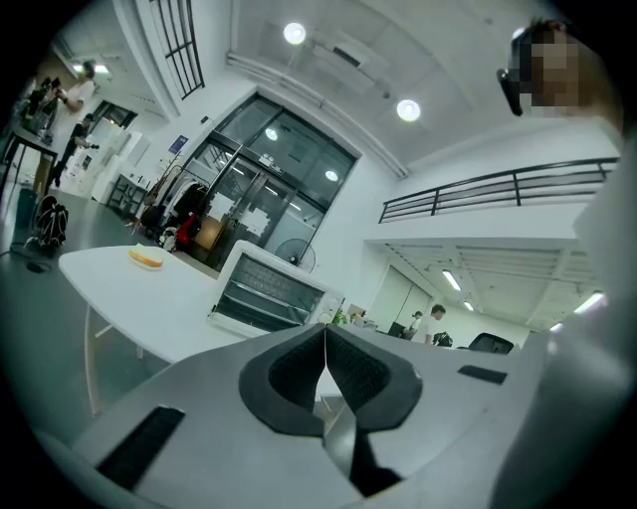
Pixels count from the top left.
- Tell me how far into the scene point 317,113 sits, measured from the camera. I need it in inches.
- The camera is 119 inches from point 317,113.
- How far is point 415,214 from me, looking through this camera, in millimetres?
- Maybe 2891 millimetres.
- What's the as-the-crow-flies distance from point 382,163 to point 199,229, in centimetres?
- About 487 centimetres.
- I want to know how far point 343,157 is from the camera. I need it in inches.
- The camera is 145 inches from point 343,157.
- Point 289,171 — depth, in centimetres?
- Its depth is about 319 centimetres.
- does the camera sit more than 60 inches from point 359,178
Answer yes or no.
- Yes.
